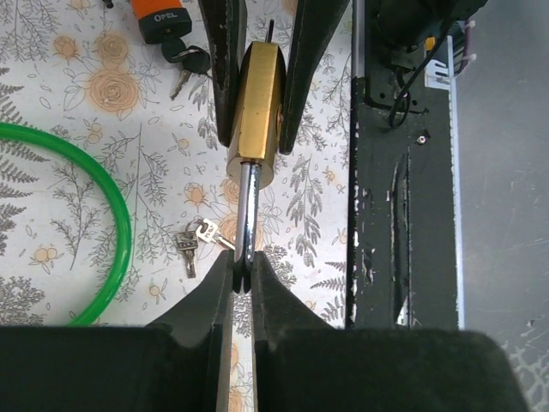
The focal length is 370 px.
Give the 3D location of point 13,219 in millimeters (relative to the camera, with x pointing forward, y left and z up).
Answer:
(277, 208, -11)

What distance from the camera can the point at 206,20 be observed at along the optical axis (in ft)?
0.371

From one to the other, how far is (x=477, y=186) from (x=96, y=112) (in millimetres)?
405

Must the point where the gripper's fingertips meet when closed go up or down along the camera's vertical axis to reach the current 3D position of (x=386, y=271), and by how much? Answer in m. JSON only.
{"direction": "down", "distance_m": 0.045}

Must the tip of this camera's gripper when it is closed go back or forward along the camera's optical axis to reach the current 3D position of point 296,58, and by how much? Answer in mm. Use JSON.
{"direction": "back", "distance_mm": 29}

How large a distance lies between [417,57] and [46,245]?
41.8cm

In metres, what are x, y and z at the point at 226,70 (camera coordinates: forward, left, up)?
(0.122, 0.016, 0.045)

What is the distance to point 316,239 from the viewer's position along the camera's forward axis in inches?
14.12

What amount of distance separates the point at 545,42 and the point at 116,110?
547 mm

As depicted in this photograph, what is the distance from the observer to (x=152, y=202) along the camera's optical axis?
0.315 m

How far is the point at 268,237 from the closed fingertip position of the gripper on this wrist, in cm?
19.5

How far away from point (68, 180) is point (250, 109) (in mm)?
243

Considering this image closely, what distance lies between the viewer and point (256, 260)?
0.416 ft

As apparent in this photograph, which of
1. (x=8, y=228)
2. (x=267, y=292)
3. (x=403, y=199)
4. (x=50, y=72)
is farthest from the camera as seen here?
(x=403, y=199)

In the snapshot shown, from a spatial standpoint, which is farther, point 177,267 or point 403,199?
point 403,199

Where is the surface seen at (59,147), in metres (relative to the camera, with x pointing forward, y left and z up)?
(0.289, 0.176, 0.048)

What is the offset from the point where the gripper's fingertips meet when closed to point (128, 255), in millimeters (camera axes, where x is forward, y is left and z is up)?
(144, 107, -20)

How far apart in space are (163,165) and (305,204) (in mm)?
139

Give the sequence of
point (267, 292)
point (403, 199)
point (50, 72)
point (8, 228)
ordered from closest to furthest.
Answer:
point (267, 292), point (8, 228), point (50, 72), point (403, 199)

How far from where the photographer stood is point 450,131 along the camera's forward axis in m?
0.429

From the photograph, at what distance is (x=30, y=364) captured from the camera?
1.19 inches

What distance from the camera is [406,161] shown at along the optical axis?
40.4 cm

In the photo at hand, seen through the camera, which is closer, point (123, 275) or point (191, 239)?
point (123, 275)

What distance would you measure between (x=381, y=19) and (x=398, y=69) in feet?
0.188

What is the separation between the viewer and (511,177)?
44.8 cm

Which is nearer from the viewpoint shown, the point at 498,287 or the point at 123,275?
the point at 123,275

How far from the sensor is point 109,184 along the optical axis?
0.295 m
